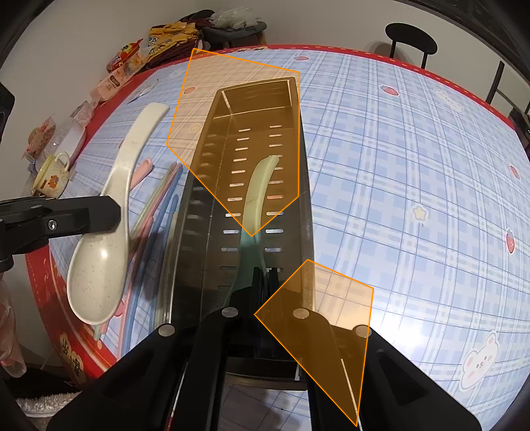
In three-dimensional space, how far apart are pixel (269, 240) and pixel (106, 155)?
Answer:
It comes to 0.372 m.
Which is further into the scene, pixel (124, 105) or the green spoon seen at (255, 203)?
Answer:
I'd go with pixel (124, 105).
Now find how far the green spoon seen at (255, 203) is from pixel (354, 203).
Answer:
Roughly 0.087 m in a straight line.
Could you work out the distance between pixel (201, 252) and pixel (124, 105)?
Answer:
It comes to 0.543 m.
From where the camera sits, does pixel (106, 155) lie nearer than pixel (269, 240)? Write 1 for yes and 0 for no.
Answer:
0
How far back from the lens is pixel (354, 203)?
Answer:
That's 0.163 m.
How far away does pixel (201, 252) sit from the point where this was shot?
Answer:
It's roughly 0.163 m from the lens.
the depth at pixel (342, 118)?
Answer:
Close to 0.207 m.
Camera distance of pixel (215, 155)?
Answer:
That's 0.197 m.
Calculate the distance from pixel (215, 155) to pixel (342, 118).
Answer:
About 0.153 m.
